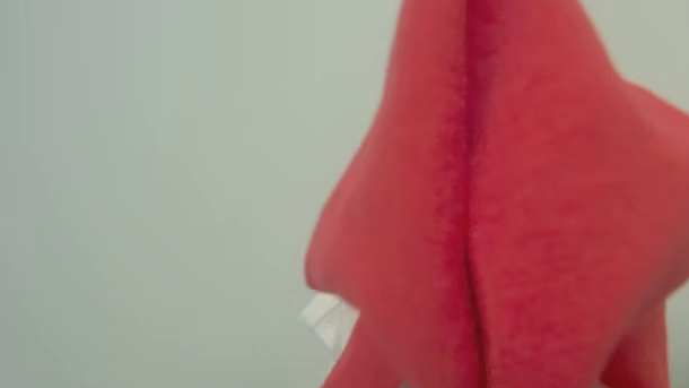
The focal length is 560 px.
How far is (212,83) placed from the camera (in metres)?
0.626

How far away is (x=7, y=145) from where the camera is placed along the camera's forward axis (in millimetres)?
601

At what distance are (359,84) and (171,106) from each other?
195 millimetres

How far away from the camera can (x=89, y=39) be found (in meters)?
0.601

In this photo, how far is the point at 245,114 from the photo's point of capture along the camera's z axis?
0.636m

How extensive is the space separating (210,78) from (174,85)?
35 millimetres

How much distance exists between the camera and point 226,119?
2.079 ft

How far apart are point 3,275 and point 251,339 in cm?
24.4

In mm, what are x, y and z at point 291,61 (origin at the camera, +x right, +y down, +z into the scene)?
(-50, -140, 639)

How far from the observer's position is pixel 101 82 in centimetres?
60.8

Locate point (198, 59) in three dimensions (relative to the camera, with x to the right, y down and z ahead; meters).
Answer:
(-0.139, -0.133, 0.620)

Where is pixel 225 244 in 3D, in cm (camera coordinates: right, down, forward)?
(-12.5, 5.7, 65.0)

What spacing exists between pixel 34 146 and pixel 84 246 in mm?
103

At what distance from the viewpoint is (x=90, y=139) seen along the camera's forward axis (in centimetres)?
61.3

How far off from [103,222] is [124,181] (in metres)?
0.047

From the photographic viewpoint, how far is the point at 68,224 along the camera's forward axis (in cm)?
61.8

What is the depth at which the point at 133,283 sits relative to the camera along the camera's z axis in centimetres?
63.7

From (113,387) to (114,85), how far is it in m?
0.315
